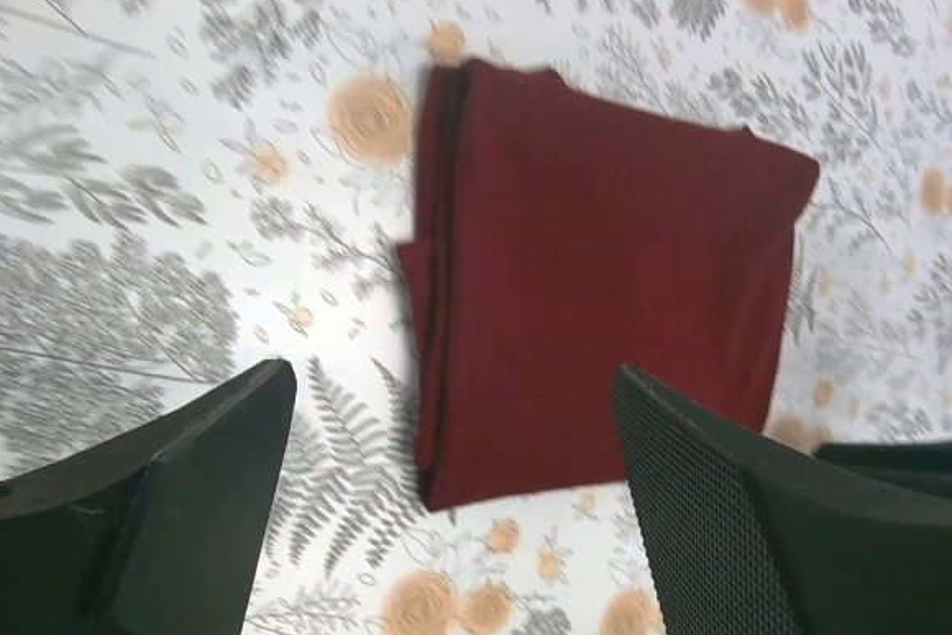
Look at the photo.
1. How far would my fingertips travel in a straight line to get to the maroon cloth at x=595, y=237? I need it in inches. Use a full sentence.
Measured from the fingertips, the maroon cloth is 8.3 inches away.
